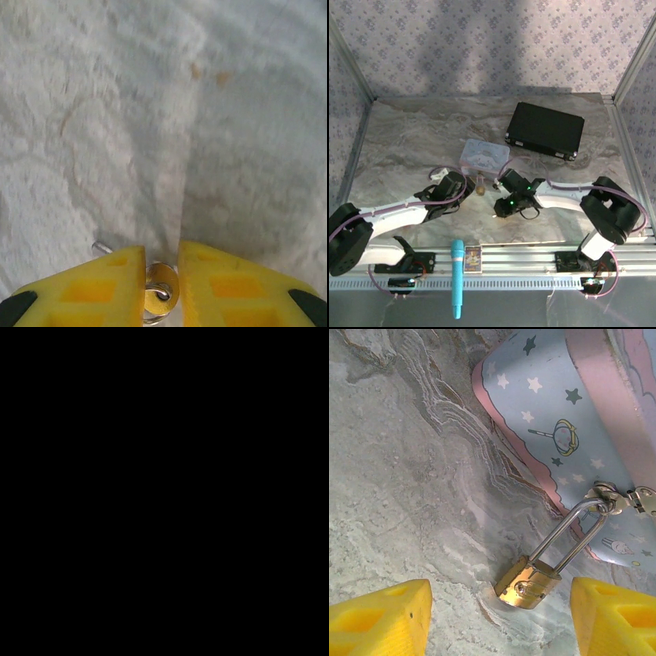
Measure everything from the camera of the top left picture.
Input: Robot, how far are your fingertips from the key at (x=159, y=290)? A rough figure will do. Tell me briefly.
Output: Looks like 0.01 metres.
